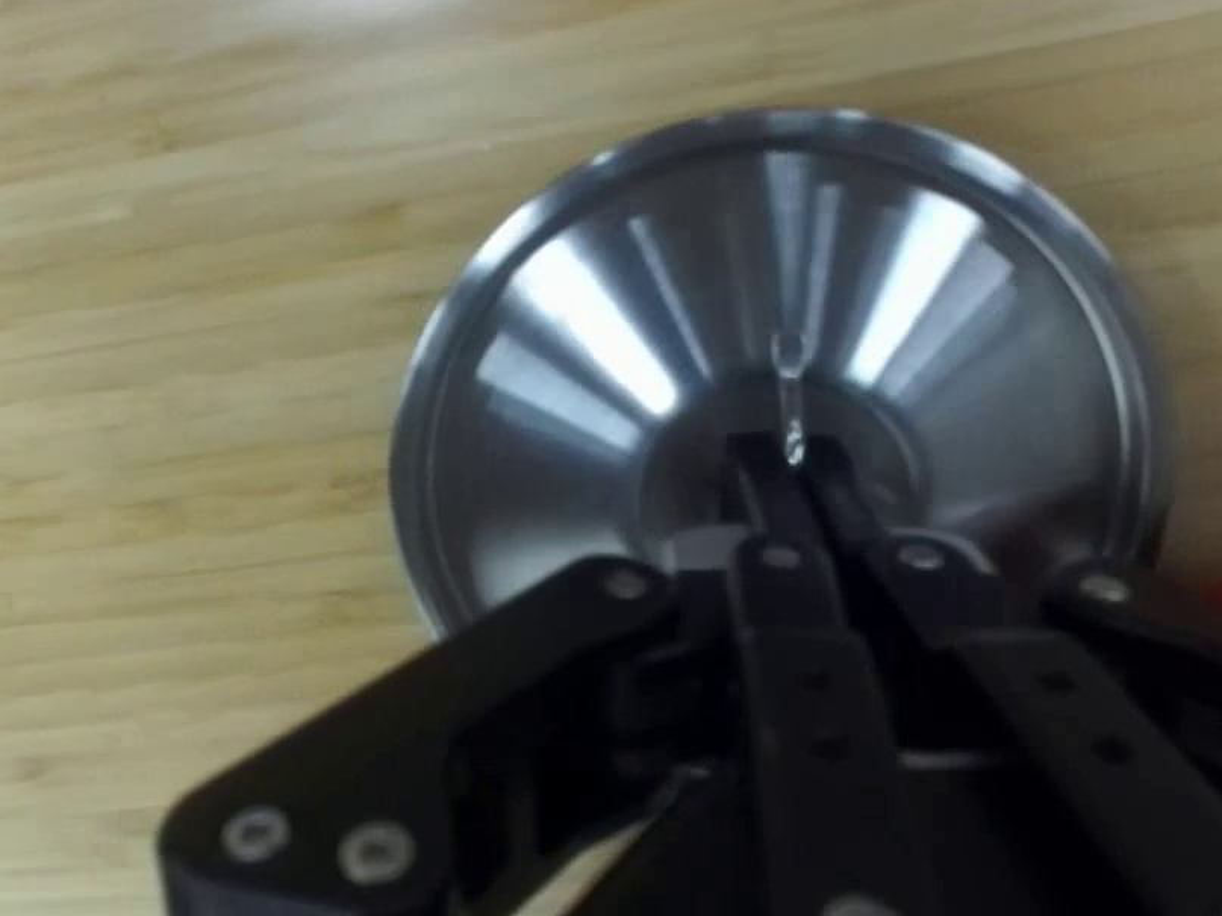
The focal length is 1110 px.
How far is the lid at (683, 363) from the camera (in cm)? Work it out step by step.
True size ≈ 11.5 cm
Edge pixels: (405, 391), (1135, 320)
Apparent size = √((1135 - 405)² + (391 - 320)²) = 733 px
Depth = focal length · true size / apparent size = 1110 · 11.5 / 733 = 17.4 cm
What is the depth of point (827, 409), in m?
0.172
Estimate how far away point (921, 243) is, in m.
0.168
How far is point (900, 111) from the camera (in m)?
0.178
